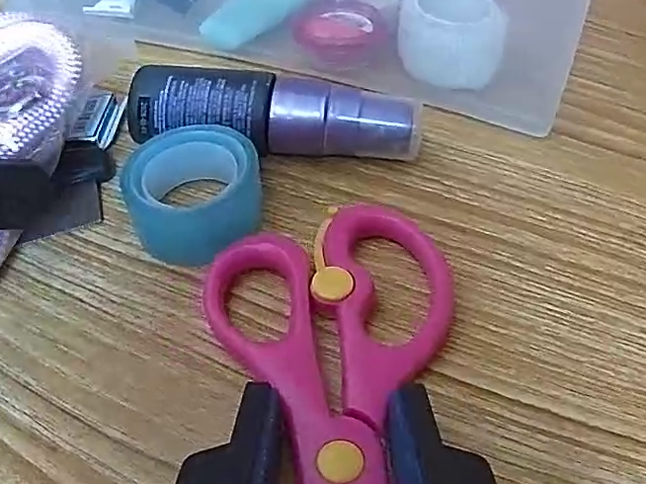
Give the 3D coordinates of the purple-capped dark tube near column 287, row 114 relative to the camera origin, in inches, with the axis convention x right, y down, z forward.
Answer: (-0.5, -1.6, 6.9)
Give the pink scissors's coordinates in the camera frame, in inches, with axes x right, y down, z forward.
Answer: (0.1, 1.6, 4.4)
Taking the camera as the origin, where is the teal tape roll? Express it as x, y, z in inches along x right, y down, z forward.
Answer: (-1.5, -0.2, 6.1)
